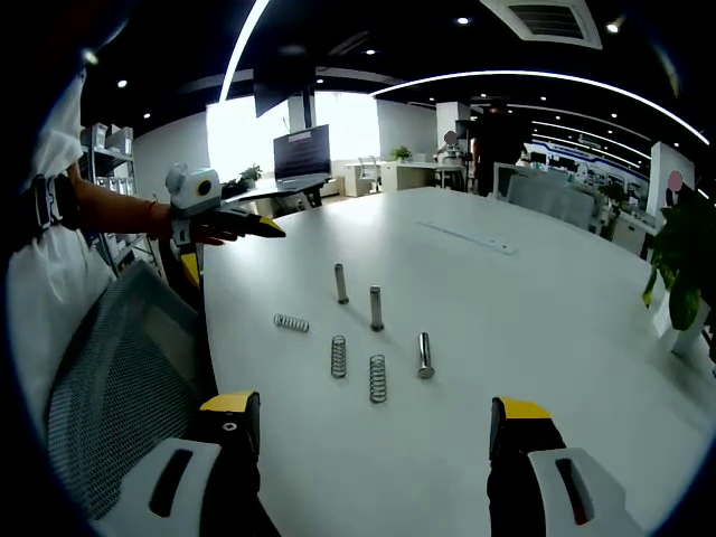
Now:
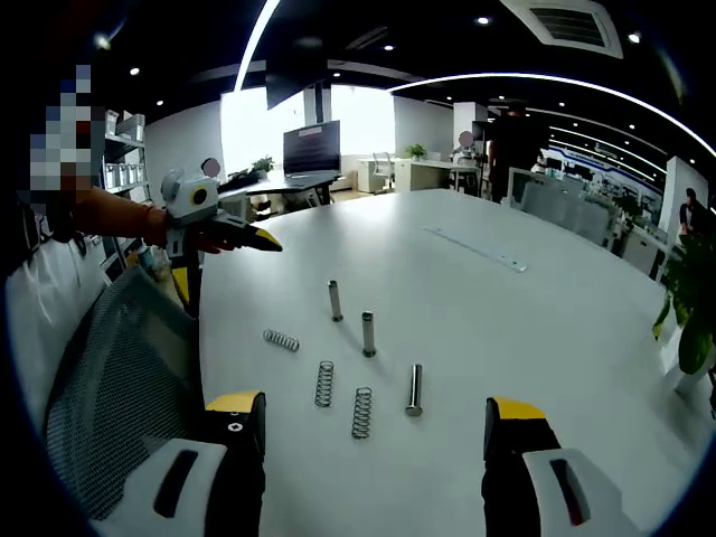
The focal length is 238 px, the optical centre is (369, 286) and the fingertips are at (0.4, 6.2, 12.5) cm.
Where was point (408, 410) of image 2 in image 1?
[421, 371]
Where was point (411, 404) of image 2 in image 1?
[423, 366]
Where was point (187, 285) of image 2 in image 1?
[197, 271]
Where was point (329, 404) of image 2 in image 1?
[344, 375]
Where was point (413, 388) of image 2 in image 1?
[422, 353]
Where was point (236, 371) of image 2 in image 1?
[248, 356]
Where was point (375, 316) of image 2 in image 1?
[381, 291]
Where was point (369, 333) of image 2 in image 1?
[377, 308]
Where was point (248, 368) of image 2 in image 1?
[260, 352]
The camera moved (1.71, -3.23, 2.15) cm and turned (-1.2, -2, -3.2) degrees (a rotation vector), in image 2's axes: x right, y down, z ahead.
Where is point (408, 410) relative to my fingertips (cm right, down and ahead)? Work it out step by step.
In image 1: (421, 371)
Lens distortion: too large to triangulate
Depth: about 20.2 cm
Right of the camera: about 3.8 cm
Down from the camera: about 11.7 cm
From the fingertips = (right, down, depth) - fingertips = (3.8, 11.7, 20.2) - (0.4, 6.2, 12.5) = (3.4, 5.5, 7.7) cm
Between the fingers? no
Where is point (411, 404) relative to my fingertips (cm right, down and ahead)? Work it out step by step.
In image 1: (423, 366)
Lens distortion: too large to triangulate
Depth: about 20.6 cm
Right of the camera: about 4.0 cm
Down from the camera: about 11.3 cm
From the fingertips = (right, down, depth) - fingertips = (4.0, 11.3, 20.6) - (0.4, 6.2, 12.5) = (3.6, 5.1, 8.1) cm
Between the fingers? no
